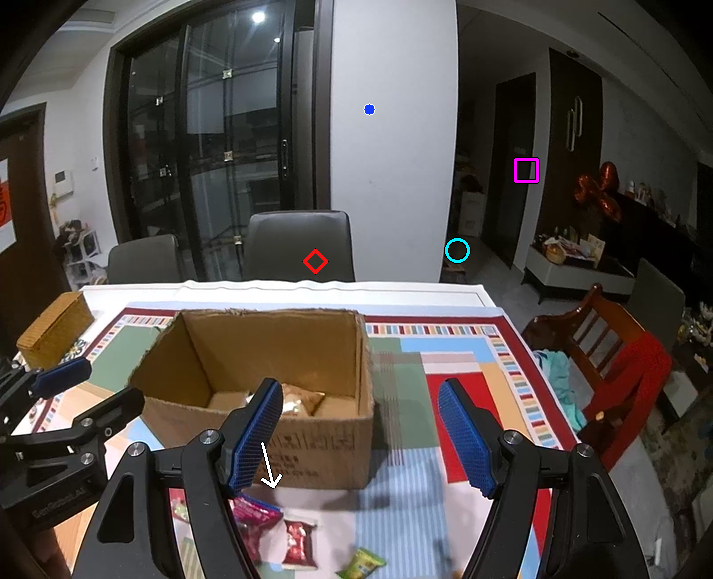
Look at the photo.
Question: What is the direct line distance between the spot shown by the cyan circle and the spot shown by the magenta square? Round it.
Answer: 1.18 m

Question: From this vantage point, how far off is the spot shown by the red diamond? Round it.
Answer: 0.88 m

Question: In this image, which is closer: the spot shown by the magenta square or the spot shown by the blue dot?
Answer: the spot shown by the blue dot

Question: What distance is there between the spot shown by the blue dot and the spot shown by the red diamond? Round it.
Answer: 0.77 m

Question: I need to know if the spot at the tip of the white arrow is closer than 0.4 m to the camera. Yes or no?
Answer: yes

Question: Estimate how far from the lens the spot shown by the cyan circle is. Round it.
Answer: 2.85 m

